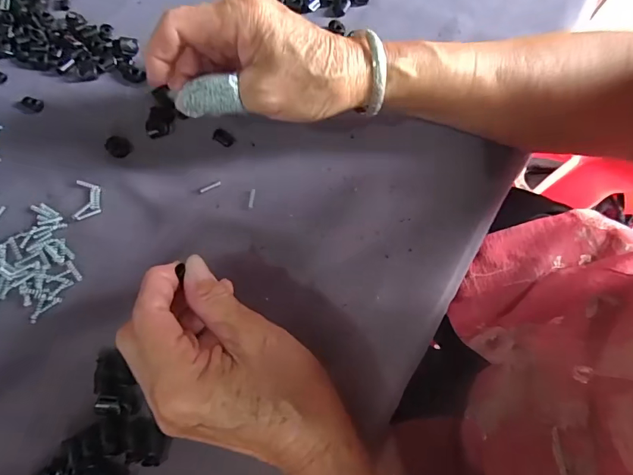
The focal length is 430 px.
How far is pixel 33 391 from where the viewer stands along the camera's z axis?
0.819ft

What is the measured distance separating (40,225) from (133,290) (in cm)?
8.1

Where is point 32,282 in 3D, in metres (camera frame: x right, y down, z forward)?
(-0.180, 0.029, 0.273)

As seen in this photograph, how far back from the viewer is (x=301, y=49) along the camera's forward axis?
24.6 cm

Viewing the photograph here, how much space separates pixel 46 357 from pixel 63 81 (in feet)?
0.688

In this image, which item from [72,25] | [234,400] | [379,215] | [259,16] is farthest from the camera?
[72,25]

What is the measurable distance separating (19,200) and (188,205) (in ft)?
0.379

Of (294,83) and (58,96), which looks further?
(58,96)

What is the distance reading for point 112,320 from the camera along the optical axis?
26.5cm

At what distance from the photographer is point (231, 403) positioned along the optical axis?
7.61 inches

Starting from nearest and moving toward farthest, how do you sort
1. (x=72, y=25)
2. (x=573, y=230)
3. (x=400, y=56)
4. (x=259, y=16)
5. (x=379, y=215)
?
(x=259, y=16), (x=400, y=56), (x=379, y=215), (x=72, y=25), (x=573, y=230)

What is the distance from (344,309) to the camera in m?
0.276

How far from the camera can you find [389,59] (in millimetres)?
262

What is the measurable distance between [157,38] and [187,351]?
17.6cm

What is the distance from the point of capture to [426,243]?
298 millimetres

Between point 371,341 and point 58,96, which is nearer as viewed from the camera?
point 371,341

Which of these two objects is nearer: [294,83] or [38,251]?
[294,83]

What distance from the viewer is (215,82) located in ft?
0.839

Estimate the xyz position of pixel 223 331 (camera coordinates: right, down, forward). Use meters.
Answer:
(-0.046, 0.047, 0.216)

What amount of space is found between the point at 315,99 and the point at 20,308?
0.223 meters

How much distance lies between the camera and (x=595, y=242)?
39.8 cm

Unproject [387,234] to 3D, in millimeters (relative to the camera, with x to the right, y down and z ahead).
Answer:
(49, -2, 298)

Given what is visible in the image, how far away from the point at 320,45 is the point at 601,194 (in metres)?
0.330
